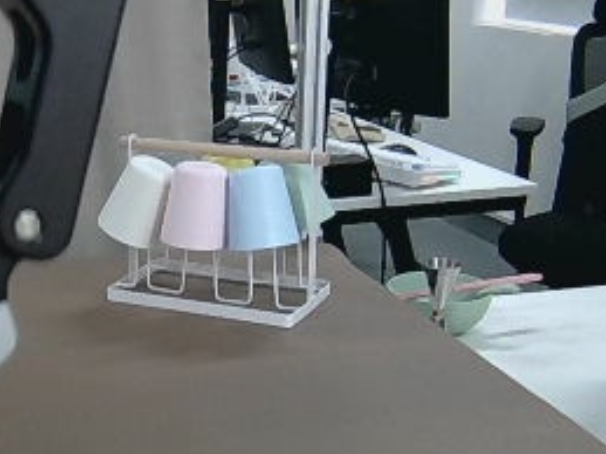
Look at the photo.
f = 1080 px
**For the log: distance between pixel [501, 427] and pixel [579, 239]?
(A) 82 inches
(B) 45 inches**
(A)

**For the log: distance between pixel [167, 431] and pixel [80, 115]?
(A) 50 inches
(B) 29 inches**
(B)

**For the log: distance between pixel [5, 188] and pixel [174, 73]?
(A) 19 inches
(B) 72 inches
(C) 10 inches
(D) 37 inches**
(B)

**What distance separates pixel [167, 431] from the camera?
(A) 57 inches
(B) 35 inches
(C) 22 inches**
(B)

